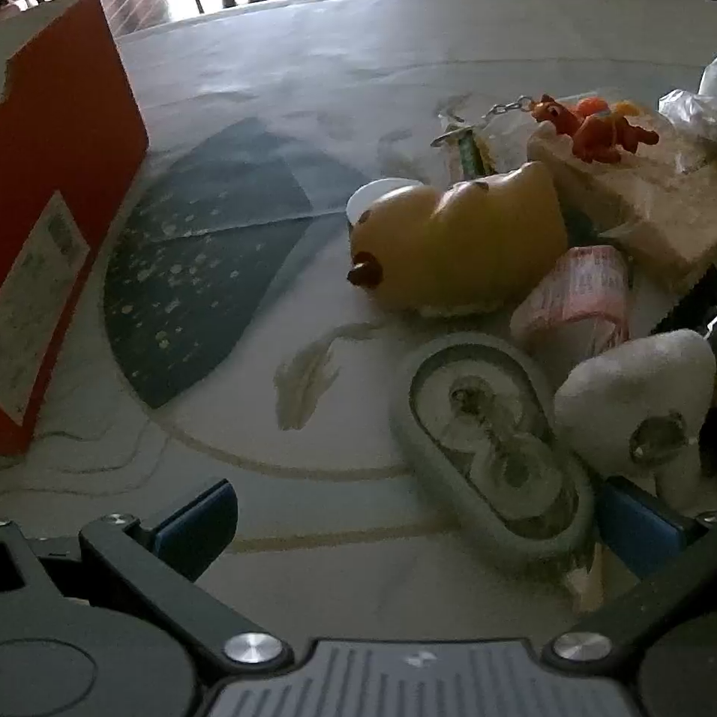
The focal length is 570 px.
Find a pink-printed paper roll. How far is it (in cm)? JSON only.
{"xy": [575, 299], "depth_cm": 16.4}
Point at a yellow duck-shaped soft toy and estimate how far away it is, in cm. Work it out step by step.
Location: (463, 243)
Edges: (350, 255), (566, 229)
Size in pixels = √((566 − 350)² + (255 − 229)²) = 218 px
Actual size ≈ 7.4 cm
Depth = focal length × actual size ÷ size in pixels = 570 × 7.4 ÷ 218 = 19.3 cm
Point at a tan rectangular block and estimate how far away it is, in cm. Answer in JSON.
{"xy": [658, 202], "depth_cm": 21.3}
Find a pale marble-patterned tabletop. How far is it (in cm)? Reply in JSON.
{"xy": [290, 74], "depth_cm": 33.5}
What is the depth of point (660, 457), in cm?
14.8
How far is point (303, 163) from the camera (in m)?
0.273
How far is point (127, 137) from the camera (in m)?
0.264
